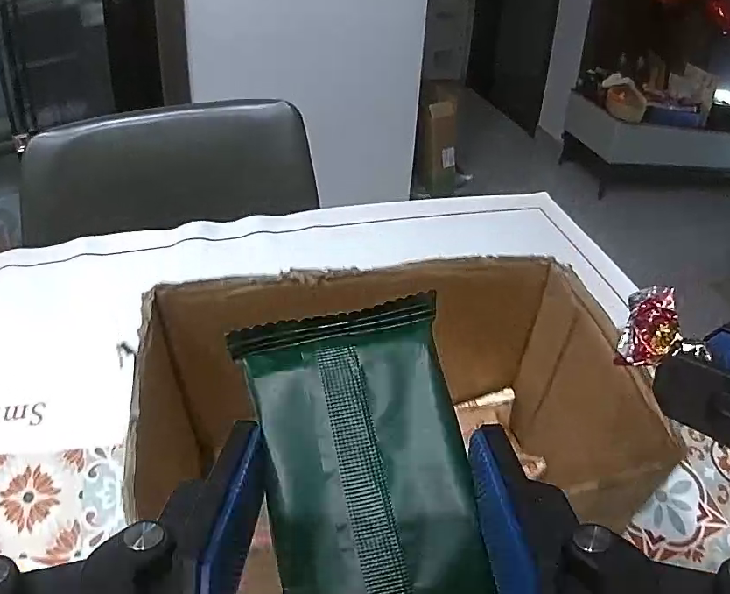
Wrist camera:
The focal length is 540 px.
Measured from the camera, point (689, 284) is 177.9 cm away.
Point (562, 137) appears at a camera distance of 246.4 cm.
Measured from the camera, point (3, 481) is 32.0 cm away.
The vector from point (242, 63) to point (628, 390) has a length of 120.4 cm.
